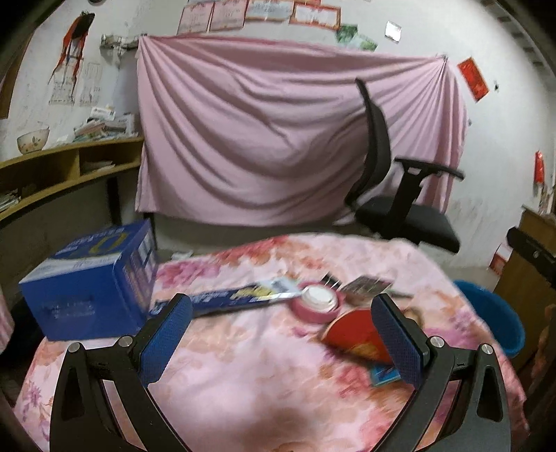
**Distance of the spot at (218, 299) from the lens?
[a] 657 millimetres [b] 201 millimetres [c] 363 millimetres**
[b]

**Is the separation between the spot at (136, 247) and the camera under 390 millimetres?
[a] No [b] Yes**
[b]

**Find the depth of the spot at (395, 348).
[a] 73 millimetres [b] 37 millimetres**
[a]

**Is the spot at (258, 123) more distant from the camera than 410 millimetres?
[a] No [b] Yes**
[b]

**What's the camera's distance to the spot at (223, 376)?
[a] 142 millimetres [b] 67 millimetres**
[a]

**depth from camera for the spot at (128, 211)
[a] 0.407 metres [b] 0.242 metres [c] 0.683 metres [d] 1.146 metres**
[d]

